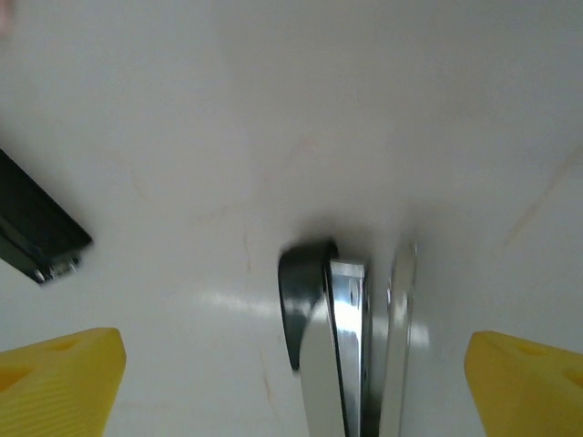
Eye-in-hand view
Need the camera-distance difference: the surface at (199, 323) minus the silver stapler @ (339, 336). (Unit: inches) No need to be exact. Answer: 2 inches
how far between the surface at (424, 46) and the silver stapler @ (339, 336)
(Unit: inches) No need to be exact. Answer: 5 inches
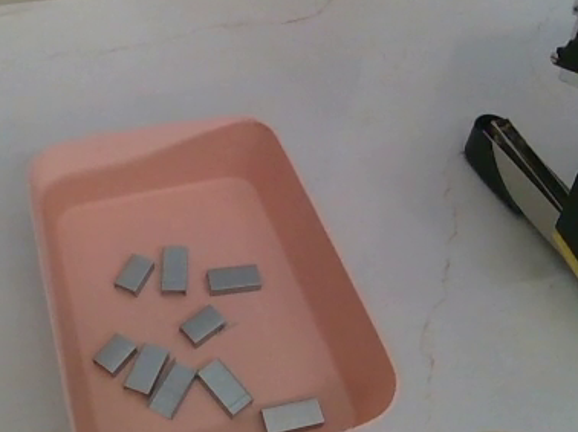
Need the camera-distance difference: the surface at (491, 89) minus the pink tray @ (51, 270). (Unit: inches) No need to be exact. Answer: 7 inches
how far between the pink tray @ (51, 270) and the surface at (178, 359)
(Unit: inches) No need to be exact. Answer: 3 inches
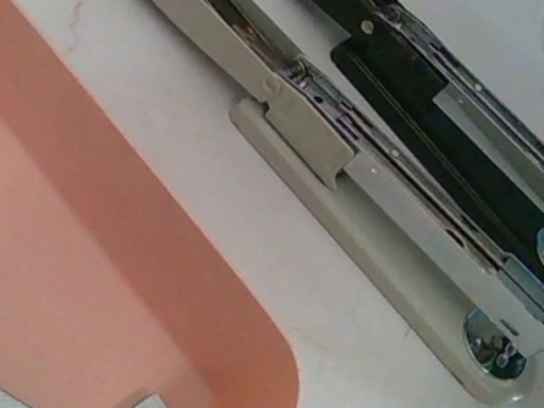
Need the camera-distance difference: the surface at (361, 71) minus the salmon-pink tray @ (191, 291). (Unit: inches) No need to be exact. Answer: 4 inches
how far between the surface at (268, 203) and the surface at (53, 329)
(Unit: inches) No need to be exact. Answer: 4 inches
